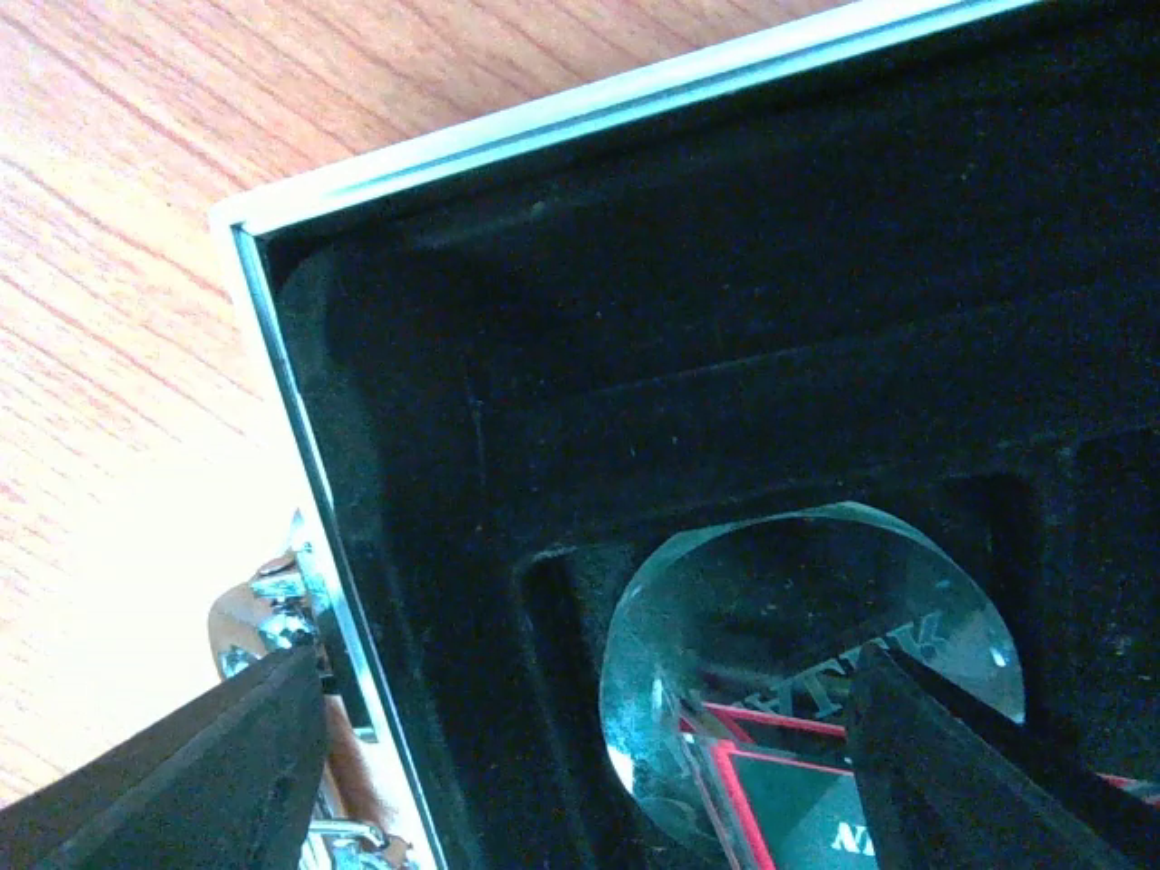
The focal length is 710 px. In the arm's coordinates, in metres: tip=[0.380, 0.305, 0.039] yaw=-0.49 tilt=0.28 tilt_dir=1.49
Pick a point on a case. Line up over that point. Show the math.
Case: pixel (455, 363)
Going straight down, the gripper lands at: (598, 644)
Error right in the image ~ -0.018 m
Error up in the image ~ 0.042 m
Image right, in the arm's axes = (cos(yaw), sin(yaw)) = (cos(-0.49), sin(-0.49)) = (0.882, -0.471)
Image up, in the arm's axes = (-sin(yaw), cos(yaw)) = (0.471, 0.882)
Move = error right * image right + error up * image up = -0.018 * (0.882, -0.471) + 0.042 * (0.471, 0.882) = (0.004, 0.046) m
New position = tip + move = (0.380, 0.305) + (0.004, 0.046) = (0.384, 0.351) m
Length of the move = sqrt(0.004**2 + 0.046**2) = 0.046 m
Lined up to begin with (within 0.02 m)? 0.046 >= 0.02, so no
